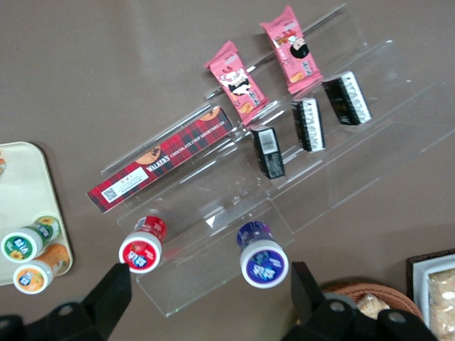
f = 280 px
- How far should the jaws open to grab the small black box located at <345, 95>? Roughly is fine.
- Looks like 5 cm.
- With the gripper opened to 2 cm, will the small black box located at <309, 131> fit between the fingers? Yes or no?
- no
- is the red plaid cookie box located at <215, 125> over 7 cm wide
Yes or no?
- no
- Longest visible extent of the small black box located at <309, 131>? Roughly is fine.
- Estimated 8 cm.
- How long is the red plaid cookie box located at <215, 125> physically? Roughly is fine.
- It's 23 cm long.
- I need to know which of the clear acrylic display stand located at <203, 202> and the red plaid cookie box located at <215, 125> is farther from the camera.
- That would be the clear acrylic display stand.
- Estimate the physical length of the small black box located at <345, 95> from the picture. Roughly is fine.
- Best guess, 7 cm.
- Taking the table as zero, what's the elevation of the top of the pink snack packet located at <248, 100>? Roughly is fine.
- It reaches 7 cm.
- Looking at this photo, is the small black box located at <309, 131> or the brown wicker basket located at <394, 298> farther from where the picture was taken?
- Farther: the brown wicker basket
